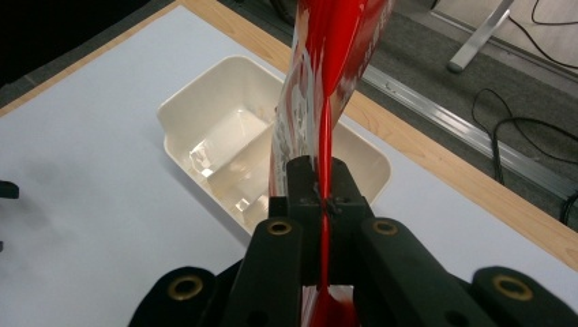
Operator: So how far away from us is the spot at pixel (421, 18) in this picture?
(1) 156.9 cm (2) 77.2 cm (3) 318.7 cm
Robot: (1) 156.9 cm
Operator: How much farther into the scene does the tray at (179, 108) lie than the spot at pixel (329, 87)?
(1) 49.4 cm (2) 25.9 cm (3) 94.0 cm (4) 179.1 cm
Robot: (2) 25.9 cm
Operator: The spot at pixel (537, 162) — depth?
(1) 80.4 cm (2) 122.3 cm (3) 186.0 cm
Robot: (2) 122.3 cm
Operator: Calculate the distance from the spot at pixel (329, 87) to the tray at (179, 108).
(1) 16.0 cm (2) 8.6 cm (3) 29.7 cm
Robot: (3) 29.7 cm
